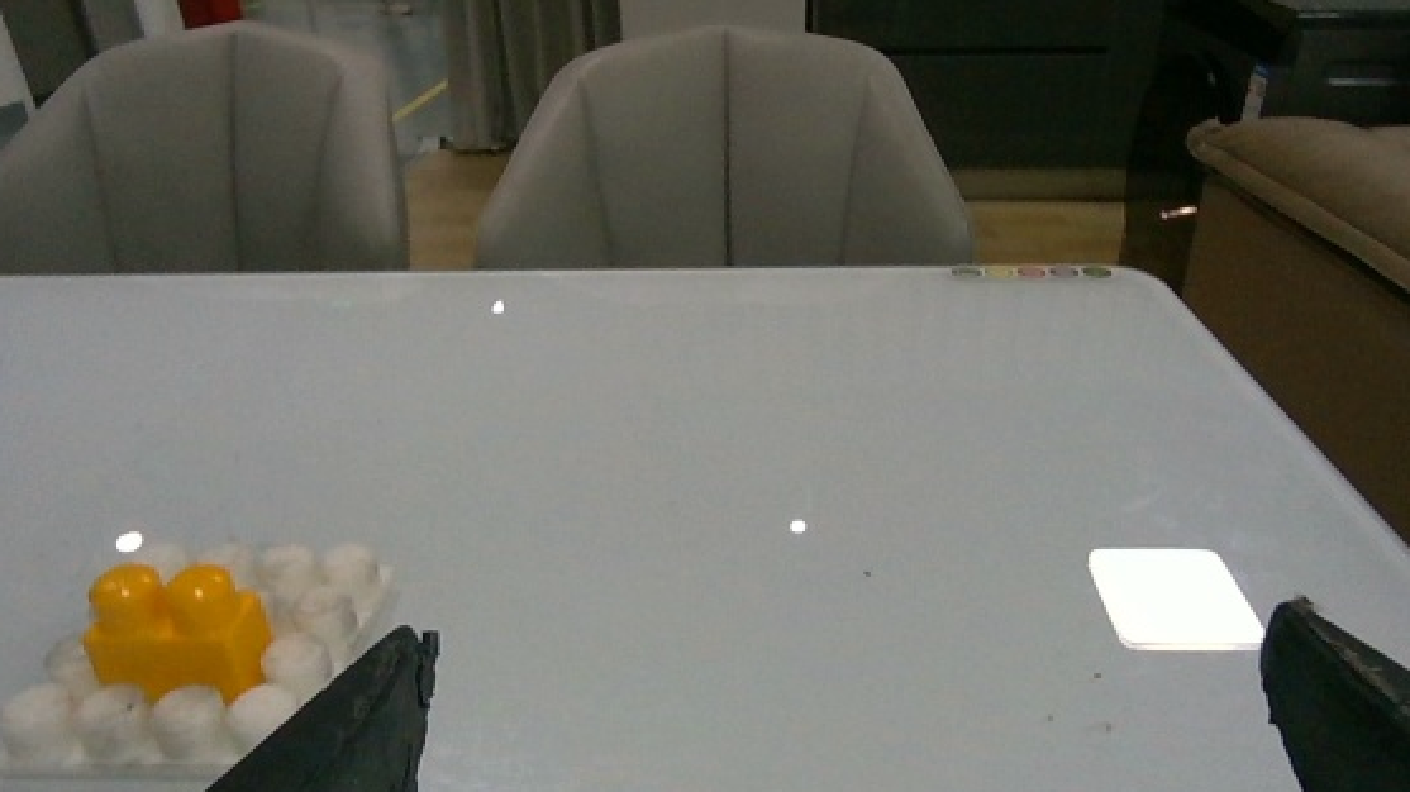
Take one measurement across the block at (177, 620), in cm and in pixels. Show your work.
True size ≈ 4.7 cm
Edges: (177, 575), (177, 689)
Size in pixels = 689 − 575 = 114 px
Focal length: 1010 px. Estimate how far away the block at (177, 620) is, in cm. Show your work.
Depth = focal length × true size / size in pixels = 1010 × 4.7 / 114 = 41.6 cm
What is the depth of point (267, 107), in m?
1.059
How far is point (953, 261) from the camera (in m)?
0.941
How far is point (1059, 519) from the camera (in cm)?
56.6
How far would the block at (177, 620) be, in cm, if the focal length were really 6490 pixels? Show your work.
Depth = focal length × true size / size in pixels = 6490 × 4.7 / 114 = 267.6 cm
